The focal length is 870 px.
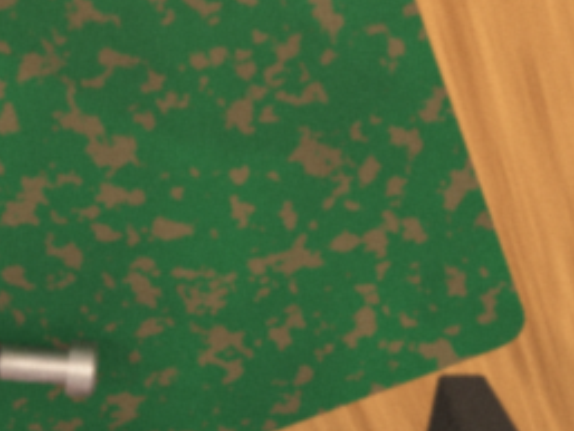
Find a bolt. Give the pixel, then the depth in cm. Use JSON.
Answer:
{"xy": [5, 362], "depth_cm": 27.4}

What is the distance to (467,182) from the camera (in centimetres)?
28.0

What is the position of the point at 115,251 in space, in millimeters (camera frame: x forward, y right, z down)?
(276, -56, 12)

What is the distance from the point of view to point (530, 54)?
0.864 feet

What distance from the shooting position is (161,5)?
242mm

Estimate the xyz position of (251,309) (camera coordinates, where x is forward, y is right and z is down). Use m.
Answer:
(0.293, -0.012, 0.032)

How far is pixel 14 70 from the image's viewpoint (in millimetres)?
244

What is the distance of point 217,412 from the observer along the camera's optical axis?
1.024ft

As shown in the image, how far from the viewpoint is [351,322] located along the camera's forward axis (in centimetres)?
30.0

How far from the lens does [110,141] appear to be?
258 millimetres

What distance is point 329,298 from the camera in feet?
0.967
